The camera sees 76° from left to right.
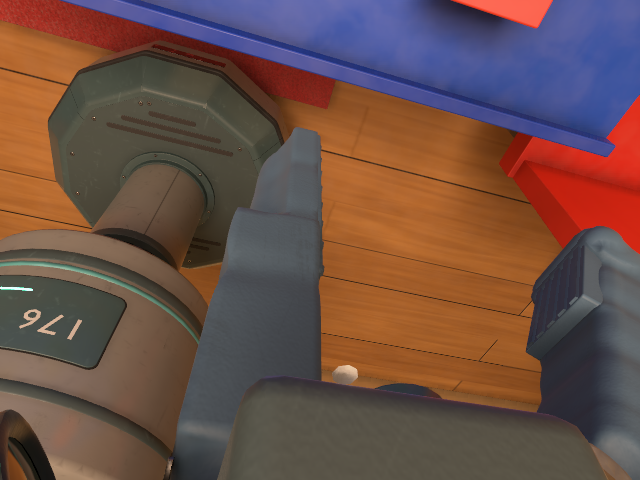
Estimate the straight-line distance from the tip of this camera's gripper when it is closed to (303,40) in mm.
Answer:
296

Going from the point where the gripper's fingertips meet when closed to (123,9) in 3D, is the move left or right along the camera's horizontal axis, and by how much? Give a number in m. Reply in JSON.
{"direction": "left", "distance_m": 0.170}

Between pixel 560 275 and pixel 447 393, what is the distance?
1.75 meters

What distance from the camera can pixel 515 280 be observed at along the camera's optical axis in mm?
1318

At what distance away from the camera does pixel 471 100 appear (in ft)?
1.37

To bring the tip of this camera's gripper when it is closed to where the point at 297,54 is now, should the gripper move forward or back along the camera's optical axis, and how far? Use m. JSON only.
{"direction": "forward", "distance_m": 0.233}

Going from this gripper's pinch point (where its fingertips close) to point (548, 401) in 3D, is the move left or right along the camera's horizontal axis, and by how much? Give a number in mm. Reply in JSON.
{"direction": "right", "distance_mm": 62}

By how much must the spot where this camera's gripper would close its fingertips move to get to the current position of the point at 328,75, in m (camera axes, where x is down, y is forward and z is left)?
(-0.134, 0.245, -0.011)

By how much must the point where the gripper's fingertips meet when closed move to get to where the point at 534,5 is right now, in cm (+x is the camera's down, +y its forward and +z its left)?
(-15.5, 16.3, -16.7)

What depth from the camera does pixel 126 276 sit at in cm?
47.9

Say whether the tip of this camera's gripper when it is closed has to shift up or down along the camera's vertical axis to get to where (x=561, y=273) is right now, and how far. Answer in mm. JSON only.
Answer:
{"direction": "down", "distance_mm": 36}

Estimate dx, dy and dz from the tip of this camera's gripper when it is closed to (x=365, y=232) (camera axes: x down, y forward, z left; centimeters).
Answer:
(0.2, 104.9, -13.7)

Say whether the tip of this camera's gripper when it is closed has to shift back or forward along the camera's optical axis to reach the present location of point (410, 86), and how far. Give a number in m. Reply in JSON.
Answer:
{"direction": "forward", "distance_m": 0.251}

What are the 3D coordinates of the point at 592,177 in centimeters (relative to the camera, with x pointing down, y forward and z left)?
(-11.4, 74.8, -49.9)

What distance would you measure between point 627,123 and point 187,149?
0.79m

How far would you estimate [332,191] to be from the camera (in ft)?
3.64

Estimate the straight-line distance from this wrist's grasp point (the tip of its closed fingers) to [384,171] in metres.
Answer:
0.95

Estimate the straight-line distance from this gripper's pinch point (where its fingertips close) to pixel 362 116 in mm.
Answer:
877

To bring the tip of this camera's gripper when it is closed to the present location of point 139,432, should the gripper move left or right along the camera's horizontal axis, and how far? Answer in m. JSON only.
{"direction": "left", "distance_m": 0.172}

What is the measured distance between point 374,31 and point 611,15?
219 millimetres
